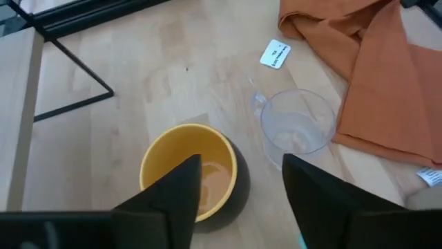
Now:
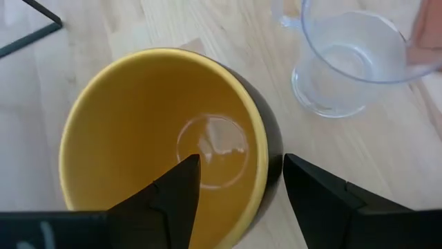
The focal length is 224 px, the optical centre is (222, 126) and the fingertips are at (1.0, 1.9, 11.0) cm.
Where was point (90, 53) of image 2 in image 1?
[131, 115]
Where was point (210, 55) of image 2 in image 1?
[213, 125]
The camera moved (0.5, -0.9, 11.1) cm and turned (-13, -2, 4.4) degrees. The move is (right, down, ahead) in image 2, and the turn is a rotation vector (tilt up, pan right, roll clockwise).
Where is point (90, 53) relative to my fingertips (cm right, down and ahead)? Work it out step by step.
Match in image 1: (131, 115)
Lens distortion: small
Corrected for the turn = (131, 115) rotated by (13, 2, -4.4) degrees = (135, 70)
Disparity in x = 135 − 90 = 45 px
Pixels from centre = 135 − 222 = -87 px
Depth = (focal length × move right − pixels from centre × move ahead) / disparity = (224 × 0.5 − (-87) × 11.1) / 45 = (112 − (-965.7)) / 45 = 1077.7 / 45 = 23.9 cm
Right of the camera ≈ -14.2 cm
Down from the camera ≈ -7.9 cm
Offset = (right, down, depth) − fingertips = (-14.2, -7.9, 23.9) − (1.0, 1.9, 11.0) = (-15.2, -9.8, 12.9) cm
Between the fingers? no
